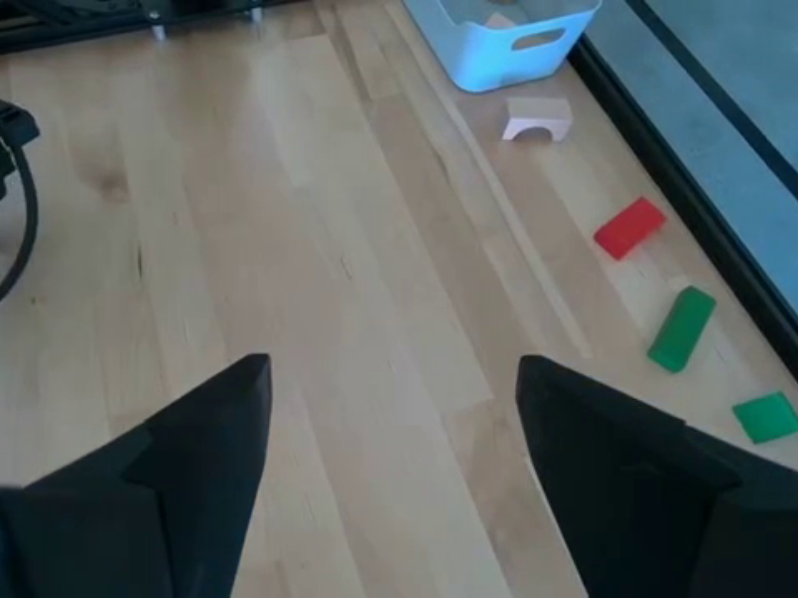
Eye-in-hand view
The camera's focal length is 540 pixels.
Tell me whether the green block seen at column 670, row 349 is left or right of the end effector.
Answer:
right
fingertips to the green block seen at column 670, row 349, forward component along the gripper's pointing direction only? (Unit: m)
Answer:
0.291
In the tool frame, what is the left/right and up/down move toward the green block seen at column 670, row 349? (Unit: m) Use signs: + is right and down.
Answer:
[0.254, 0.133]
